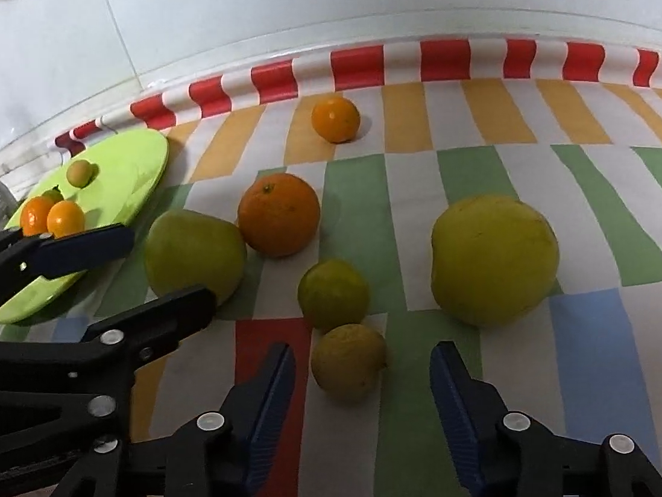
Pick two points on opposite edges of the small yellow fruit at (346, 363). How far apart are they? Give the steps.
Actual size ~ 2.6 cm
Edge pixels: (310, 363), (386, 363)
Apparent size = 386 - 310 = 76 px
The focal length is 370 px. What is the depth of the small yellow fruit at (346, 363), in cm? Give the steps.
Distance from the camera = focal length * actual size / apparent size = 370 * 2.6 / 76 = 12.7 cm
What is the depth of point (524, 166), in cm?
20.6
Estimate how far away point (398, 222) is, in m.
0.188
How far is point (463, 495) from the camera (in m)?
0.101
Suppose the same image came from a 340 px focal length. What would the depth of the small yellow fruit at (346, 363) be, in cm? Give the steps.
Distance from the camera = focal length * actual size / apparent size = 340 * 2.6 / 76 = 11.6 cm
